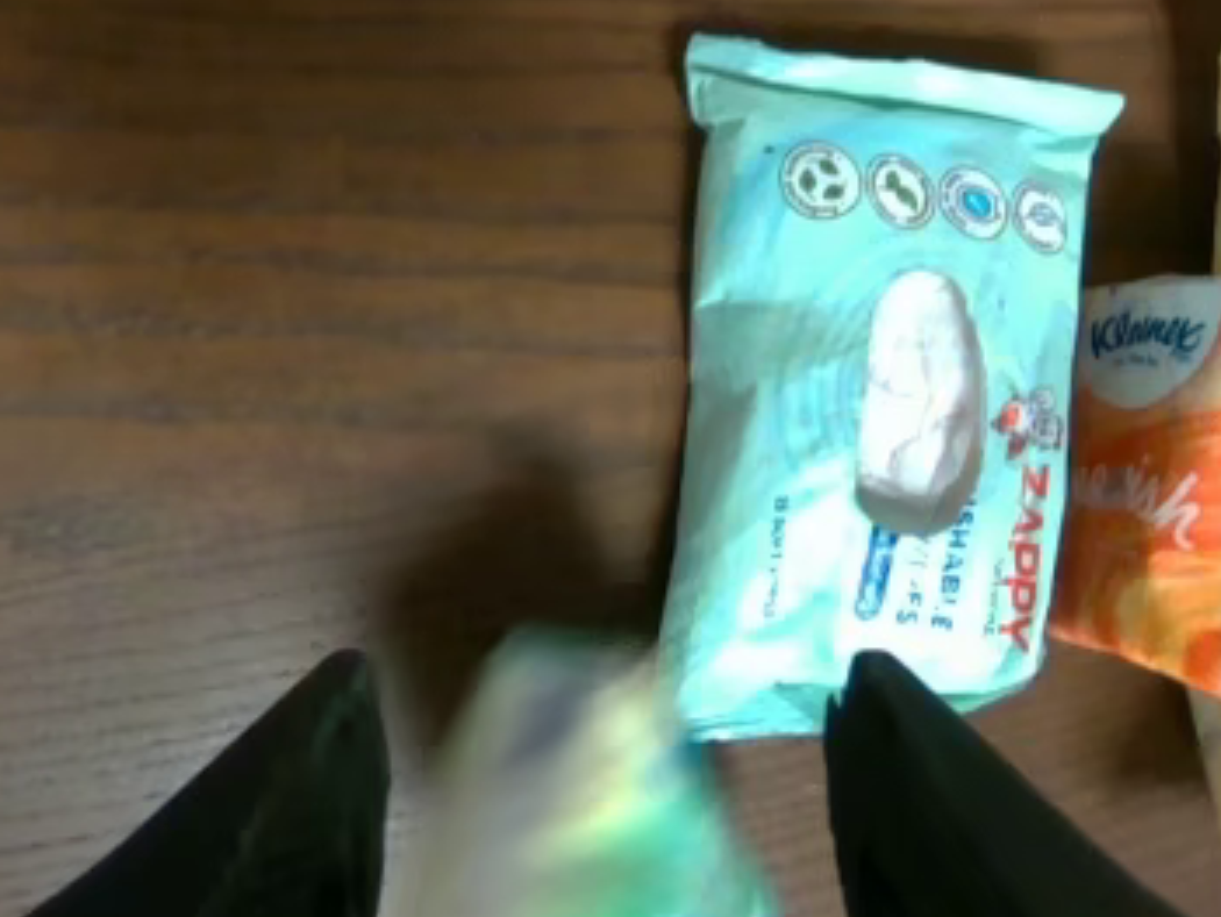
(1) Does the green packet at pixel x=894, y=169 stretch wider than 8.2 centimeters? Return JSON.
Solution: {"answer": false}
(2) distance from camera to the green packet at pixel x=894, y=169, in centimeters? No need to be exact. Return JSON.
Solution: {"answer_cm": 20}
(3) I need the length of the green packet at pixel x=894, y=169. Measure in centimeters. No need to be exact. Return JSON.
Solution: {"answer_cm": 11}
